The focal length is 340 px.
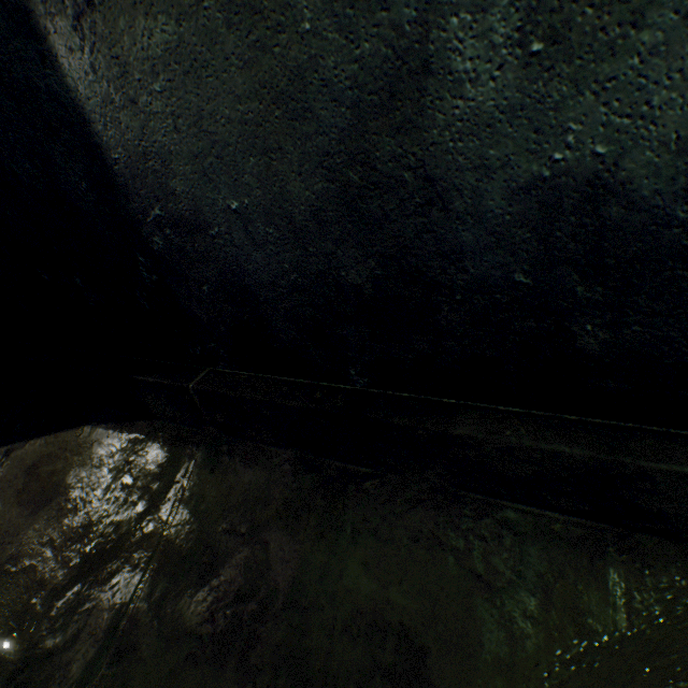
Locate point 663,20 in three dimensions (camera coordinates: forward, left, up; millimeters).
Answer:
(444, -413, 417)

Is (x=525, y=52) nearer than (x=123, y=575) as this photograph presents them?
Yes

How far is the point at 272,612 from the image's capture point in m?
0.94

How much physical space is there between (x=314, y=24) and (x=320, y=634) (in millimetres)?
1322

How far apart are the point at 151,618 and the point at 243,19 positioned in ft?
4.97

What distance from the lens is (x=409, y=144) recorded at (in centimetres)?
63

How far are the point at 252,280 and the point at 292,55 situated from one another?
20.1 inches

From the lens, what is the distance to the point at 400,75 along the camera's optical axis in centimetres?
58

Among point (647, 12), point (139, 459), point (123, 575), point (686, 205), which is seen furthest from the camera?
point (139, 459)

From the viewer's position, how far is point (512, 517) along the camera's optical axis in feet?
2.88

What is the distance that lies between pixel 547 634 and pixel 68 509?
5.38 feet

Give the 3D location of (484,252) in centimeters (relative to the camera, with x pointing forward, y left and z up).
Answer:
(69, -28, 18)

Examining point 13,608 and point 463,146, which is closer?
point 463,146

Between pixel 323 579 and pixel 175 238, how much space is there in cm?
104

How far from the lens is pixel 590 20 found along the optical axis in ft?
1.53

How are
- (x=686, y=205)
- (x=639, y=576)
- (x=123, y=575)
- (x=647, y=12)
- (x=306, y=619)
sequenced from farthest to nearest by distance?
(x=123, y=575), (x=306, y=619), (x=639, y=576), (x=686, y=205), (x=647, y=12)

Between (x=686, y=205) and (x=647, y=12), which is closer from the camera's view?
(x=647, y=12)

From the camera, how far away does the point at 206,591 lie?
1.02 m

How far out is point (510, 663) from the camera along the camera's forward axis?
745 mm

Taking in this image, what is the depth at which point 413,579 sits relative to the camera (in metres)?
0.87

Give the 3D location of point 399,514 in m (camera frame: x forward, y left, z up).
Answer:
(0.94, -0.15, -0.47)

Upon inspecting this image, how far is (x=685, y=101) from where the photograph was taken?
0.48m

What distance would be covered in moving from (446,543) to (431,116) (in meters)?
0.95
